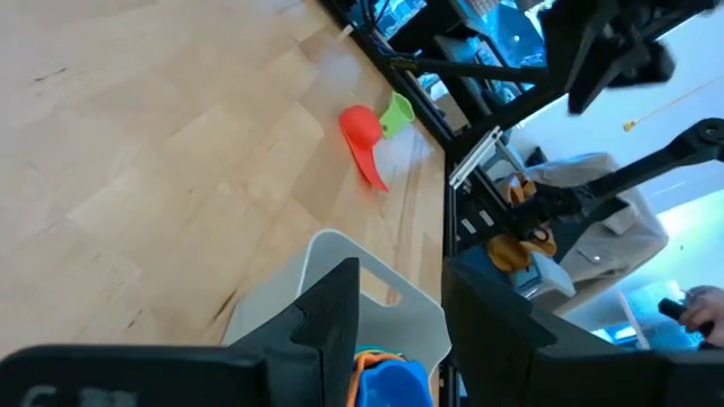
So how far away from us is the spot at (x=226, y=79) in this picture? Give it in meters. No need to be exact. 0.35
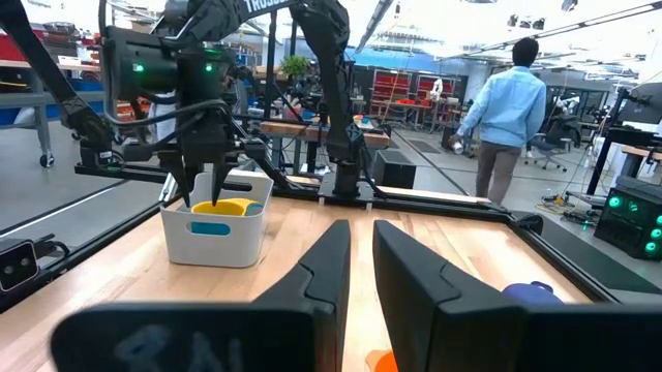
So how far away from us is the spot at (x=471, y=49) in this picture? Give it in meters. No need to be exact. 4.70
